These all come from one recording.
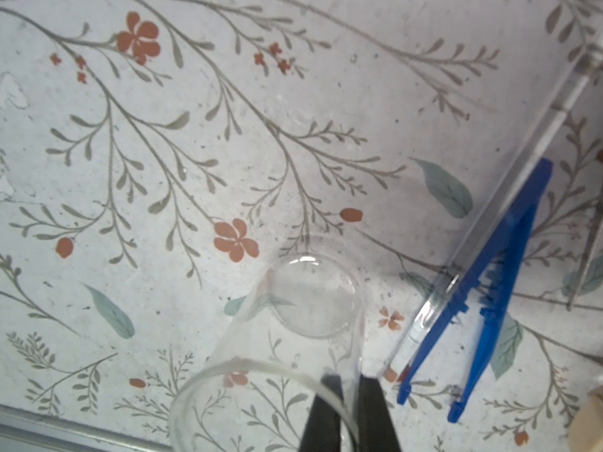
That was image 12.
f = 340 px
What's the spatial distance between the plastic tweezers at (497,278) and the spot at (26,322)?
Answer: about 8.5 inches
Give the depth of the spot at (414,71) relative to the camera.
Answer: about 4.0 inches
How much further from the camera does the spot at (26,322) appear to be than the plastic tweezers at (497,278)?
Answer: about 2.7 inches
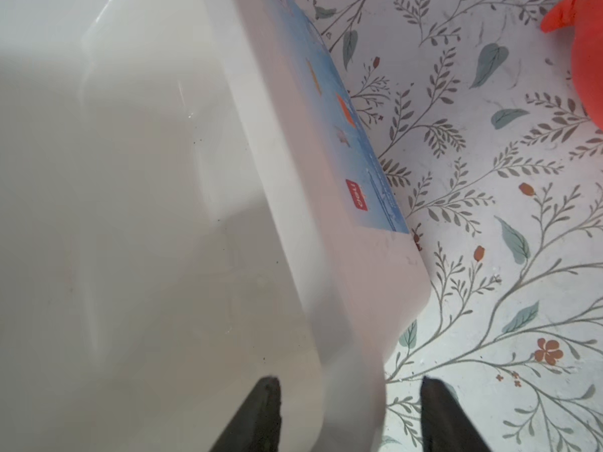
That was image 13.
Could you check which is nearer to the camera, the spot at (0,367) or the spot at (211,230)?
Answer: the spot at (0,367)
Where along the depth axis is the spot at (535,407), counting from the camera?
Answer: about 7.8 inches
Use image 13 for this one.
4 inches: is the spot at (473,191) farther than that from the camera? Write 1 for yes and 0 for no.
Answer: 1
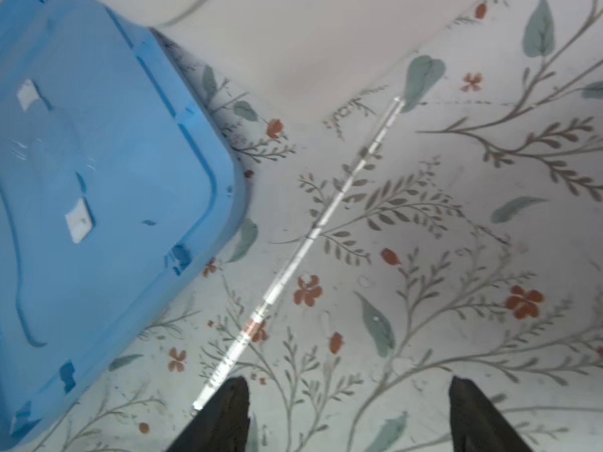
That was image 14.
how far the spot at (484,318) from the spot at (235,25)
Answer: about 5.8 inches
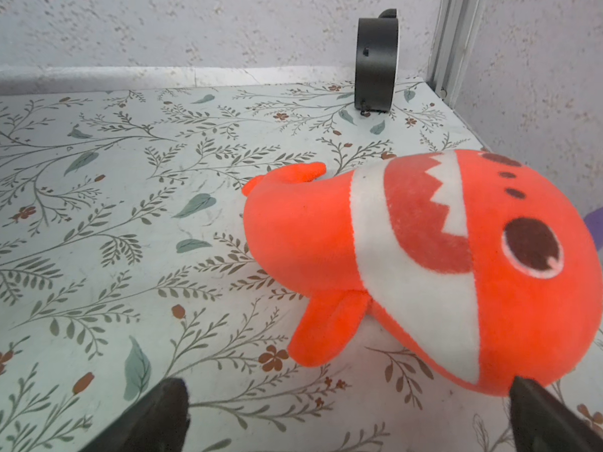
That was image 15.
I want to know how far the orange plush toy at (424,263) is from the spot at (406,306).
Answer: about 0.8 inches
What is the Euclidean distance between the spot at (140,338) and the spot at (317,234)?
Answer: about 4.5 inches
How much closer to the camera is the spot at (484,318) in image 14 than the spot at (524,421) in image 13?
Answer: 2.4 inches
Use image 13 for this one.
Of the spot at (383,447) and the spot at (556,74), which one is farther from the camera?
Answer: the spot at (383,447)
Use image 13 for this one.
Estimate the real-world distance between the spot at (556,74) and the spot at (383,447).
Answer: about 11.0 inches
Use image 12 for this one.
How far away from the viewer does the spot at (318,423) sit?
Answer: about 3.0 inches
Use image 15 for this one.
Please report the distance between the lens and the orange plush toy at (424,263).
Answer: about 5.2 inches
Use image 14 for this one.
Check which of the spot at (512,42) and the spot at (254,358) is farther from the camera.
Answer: the spot at (254,358)
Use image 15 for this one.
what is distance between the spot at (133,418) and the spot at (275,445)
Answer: about 3.9 inches
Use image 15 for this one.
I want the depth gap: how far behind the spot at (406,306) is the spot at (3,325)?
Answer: about 3.0 inches
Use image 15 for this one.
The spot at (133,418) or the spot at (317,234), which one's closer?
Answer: the spot at (133,418)
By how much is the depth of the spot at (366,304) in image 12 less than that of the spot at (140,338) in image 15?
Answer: 2.7 inches
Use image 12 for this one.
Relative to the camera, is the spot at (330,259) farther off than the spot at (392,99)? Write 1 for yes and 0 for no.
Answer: 1
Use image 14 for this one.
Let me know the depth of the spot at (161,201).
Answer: about 9.2 inches
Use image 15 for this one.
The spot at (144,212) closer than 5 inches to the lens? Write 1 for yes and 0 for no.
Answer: 0
